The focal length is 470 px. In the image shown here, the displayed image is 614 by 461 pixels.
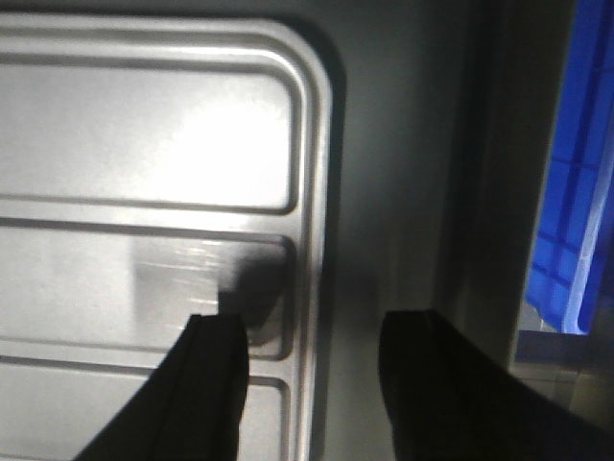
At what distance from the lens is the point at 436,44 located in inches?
4.47

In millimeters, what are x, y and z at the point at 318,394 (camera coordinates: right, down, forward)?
(4, 54, 142)

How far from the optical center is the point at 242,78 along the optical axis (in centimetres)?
11.6

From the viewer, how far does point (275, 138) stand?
11.9cm

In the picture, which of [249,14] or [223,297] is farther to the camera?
[223,297]

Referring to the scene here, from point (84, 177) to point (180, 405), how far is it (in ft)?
0.234

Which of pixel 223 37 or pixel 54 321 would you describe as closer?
pixel 223 37

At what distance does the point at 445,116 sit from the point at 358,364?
74 mm

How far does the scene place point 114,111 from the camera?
0.392 ft

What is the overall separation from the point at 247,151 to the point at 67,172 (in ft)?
0.156

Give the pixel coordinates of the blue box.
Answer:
(566, 192)

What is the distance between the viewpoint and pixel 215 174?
0.123 metres

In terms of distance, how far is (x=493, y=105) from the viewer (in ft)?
0.379

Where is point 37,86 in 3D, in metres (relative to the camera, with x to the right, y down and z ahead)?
(-0.067, -0.032, 0.119)

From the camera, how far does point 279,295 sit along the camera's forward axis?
13.0 cm

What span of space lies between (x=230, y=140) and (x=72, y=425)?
10.2 cm

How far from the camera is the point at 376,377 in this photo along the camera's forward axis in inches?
5.52
